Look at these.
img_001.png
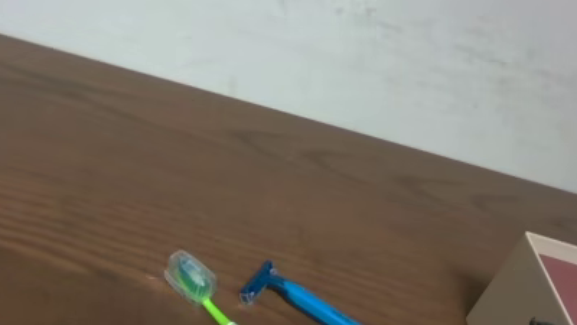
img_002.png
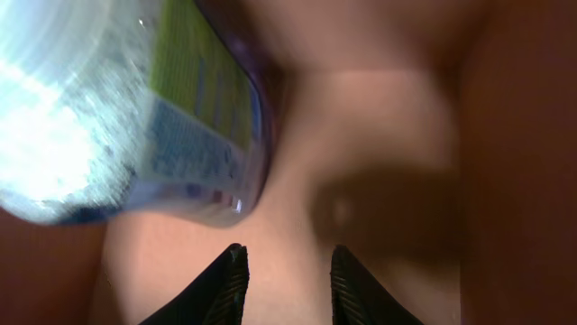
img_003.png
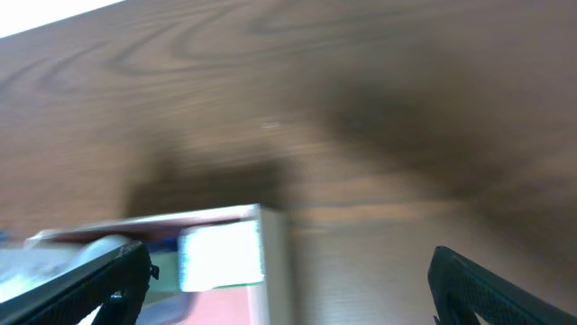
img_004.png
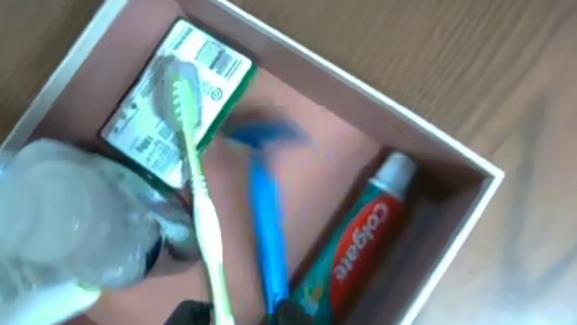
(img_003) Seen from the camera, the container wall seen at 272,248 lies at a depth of 26 centimeters.
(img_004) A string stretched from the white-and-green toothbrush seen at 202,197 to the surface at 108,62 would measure 9 centimeters.
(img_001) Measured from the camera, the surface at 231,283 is 34 centimeters away.
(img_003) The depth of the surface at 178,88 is 35 centimeters.
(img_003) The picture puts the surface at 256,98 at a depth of 33 centimeters.
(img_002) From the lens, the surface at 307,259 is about 14 centimeters away.
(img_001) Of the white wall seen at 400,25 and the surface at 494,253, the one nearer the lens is the surface at 494,253.
